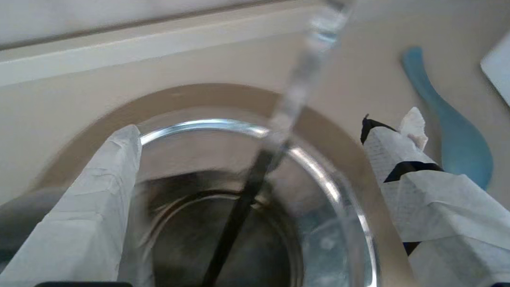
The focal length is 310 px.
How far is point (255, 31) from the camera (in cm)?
29.7
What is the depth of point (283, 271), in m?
0.233
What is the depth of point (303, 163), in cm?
25.8
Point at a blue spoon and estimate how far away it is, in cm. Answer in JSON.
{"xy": [451, 125], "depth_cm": 27.1}
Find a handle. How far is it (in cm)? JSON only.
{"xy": [298, 78], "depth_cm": 28.8}
